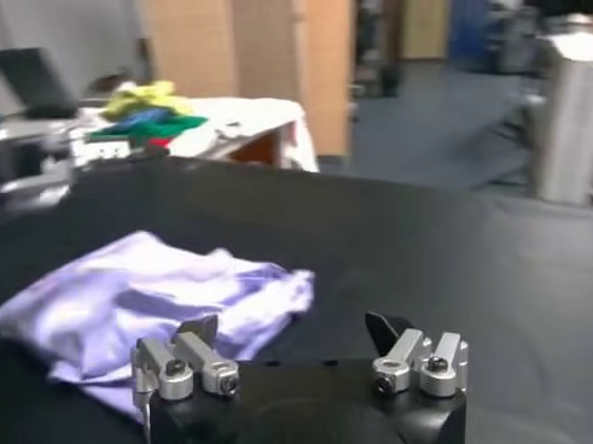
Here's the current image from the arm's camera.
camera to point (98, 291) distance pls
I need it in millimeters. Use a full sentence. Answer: The depth of point (98, 291) is 382 millimeters.
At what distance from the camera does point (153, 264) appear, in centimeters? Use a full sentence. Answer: The range from the camera to point (153, 264) is 44.0 centimeters.
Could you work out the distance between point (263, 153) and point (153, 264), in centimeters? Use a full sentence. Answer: Measured point to point, point (263, 153) and point (153, 264) are 109.6 centimeters apart.
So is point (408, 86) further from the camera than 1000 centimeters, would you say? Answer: No
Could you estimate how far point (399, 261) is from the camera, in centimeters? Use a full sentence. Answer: Seen from the camera, point (399, 261) lies at a depth of 47.2 centimeters.
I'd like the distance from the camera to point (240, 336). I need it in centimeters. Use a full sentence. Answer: In camera coordinates, point (240, 336) has a depth of 35.7 centimeters.
